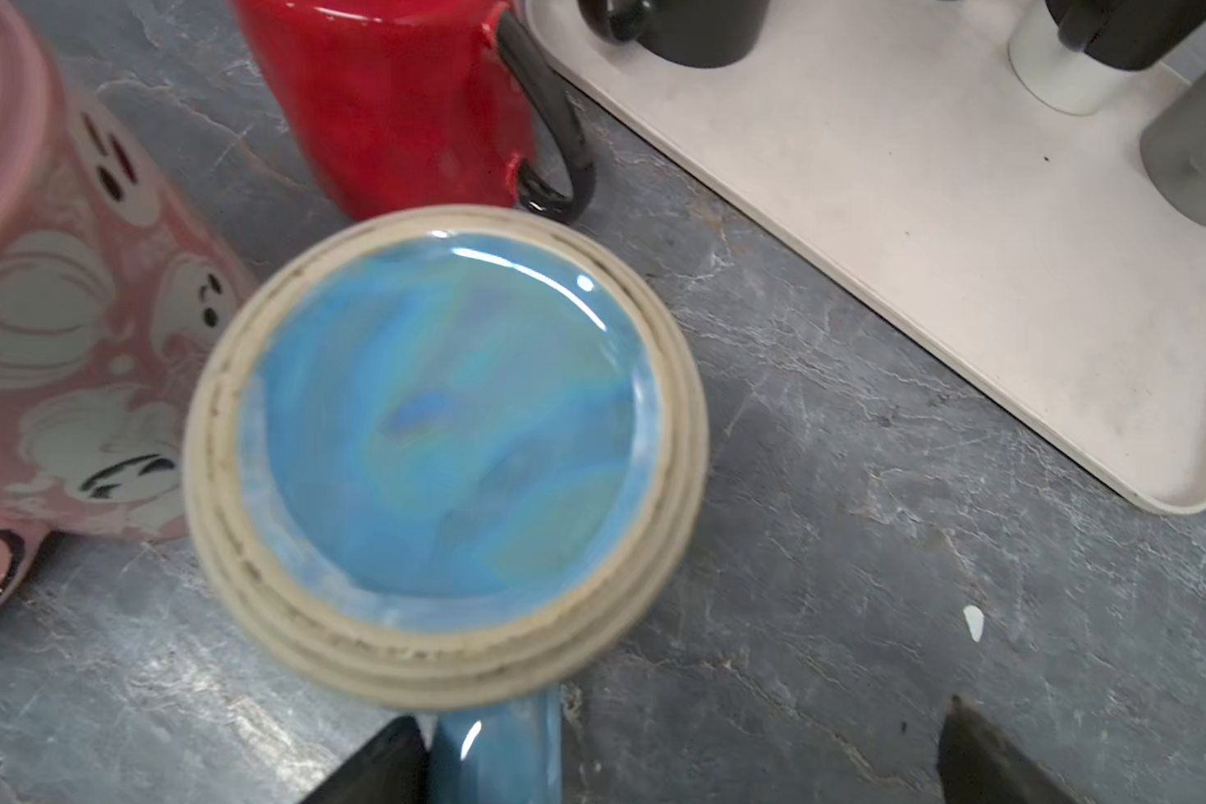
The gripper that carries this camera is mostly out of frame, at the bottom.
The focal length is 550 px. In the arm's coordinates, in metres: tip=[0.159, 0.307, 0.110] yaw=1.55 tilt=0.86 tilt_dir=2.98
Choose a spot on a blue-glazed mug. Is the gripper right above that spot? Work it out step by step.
Blue-glazed mug: pixel (447, 447)
Going straight down, the gripper lands at: (629, 713)
Gap right in the image ≈ -0.041 m
Gap up in the image ≈ 0.042 m
Image right, in the arm's axes = (cos(yaw), sin(yaw)) = (cos(1.55), sin(1.55)) = (0.021, 1.000)
Image up, in the arm's axes = (-sin(yaw), cos(yaw)) = (-1.000, 0.021)
Move = gap right · image right + gap up · image up = -0.041 · (0.021, 1.000) + 0.042 · (-1.000, 0.021) = (-0.043, -0.040) m
Target = tip + move = (0.159, 0.307) + (-0.043, -0.040) = (0.116, 0.267) m
Length of the move = √((-0.043)² + (-0.040)²) = 0.059 m
Lined up (within 0.02 m)? 0.059 ≥ 0.02, so no
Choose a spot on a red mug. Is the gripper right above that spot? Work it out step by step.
Red mug: pixel (397, 54)
Going straight down, the gripper lands at: (629, 713)
Gap right in the image ≈ -0.081 m
Gap up in the image ≈ 0.164 m
Image right, in the arm's axes = (cos(yaw), sin(yaw)) = (cos(1.55), sin(1.55)) = (0.021, 1.000)
Image up, in the arm's axes = (-sin(yaw), cos(yaw)) = (-1.000, 0.021)
Move = gap right · image right + gap up · image up = -0.081 · (0.021, 1.000) + 0.164 · (-1.000, 0.021) = (-0.166, -0.078) m
Target = tip + move = (0.159, 0.307) + (-0.166, -0.078) = (-0.007, 0.229) m
Length of the move = √((-0.166)² + (-0.078)²) = 0.183 m
Lined up (within 0.02 m)? 0.183 ≥ 0.02, so no
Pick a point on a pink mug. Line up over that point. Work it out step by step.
Pink mug: pixel (58, 287)
Going straight down, the gripper lands at: (629, 713)
Gap right in the image ≈ -0.112 m
Gap up in the image ≈ 0.069 m
Image right, in the arm's axes = (cos(yaw), sin(yaw)) = (cos(1.55), sin(1.55)) = (0.021, 1.000)
Image up, in the arm's axes = (-sin(yaw), cos(yaw)) = (-1.000, 0.021)
Move = gap right · image right + gap up · image up = -0.112 · (0.021, 1.000) + 0.069 · (-1.000, 0.021) = (-0.071, -0.111) m
Target = tip + move = (0.159, 0.307) + (-0.071, -0.111) = (0.088, 0.196) m
Length of the move = √((-0.071)² + (-0.111)²) = 0.132 m
Lined up already (within 0.02 m)? 0.132 ≥ 0.02, so no
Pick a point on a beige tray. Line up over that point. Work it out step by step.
Beige tray: pixel (978, 209)
Going straight down, the gripper lands at: (629, 713)
Gap right in the image ≈ 0.173 m
Gap up in the image ≈ 0.226 m
Image right, in the arm's axes = (cos(yaw), sin(yaw)) = (cos(1.55), sin(1.55)) = (0.021, 1.000)
Image up, in the arm's axes = (-sin(yaw), cos(yaw)) = (-1.000, 0.021)
Move = gap right · image right + gap up · image up = 0.173 · (0.021, 1.000) + 0.226 · (-1.000, 0.021) = (-0.222, 0.178) m
Target = tip + move = (0.159, 0.307) + (-0.222, 0.178) = (-0.063, 0.485) m
Length of the move = √((-0.222)² + 0.178²) = 0.285 m
Lined up already (within 0.02 m)? 0.285 ≥ 0.02, so no
